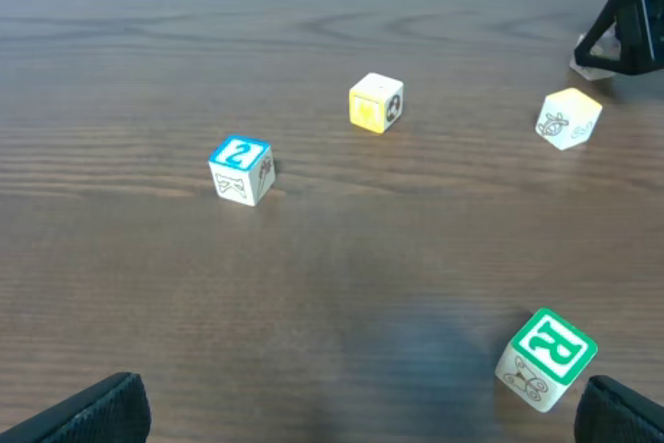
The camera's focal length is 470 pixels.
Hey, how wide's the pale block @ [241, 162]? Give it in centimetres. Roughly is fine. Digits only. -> 4
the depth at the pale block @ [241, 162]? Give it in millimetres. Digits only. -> 286
